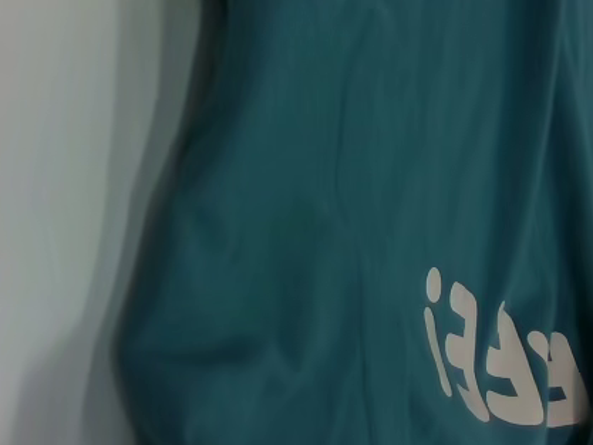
Based on this photo, what's the distance between the surface at (226, 208) and the surface at (233, 39)?
Answer:
0.041 metres
Which is further into the scene, the surface at (393, 380) or the surface at (147, 33)?
Answer:
The surface at (393, 380)
What's the distance to the surface at (233, 39) from the camera position?
Answer:
0.212 metres
the camera and the surface at (245, 178) less than 0.3 metres apart?
Answer:
Yes
